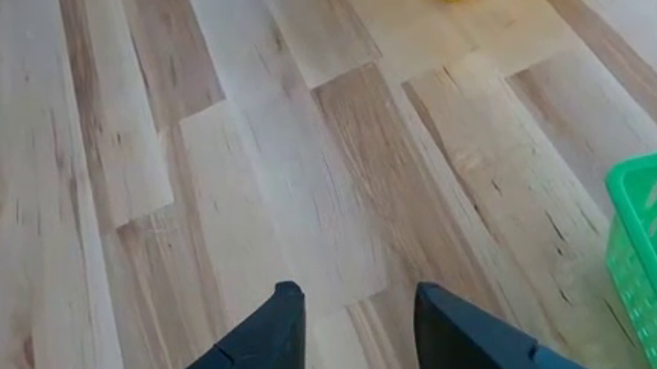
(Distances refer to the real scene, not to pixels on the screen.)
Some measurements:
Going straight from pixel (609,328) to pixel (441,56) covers 0.154 metres.
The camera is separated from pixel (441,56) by 0.265 metres.
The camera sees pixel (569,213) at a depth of 0.212 metres.
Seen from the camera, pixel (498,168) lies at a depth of 0.229 metres.
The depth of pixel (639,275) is 0.158 metres.
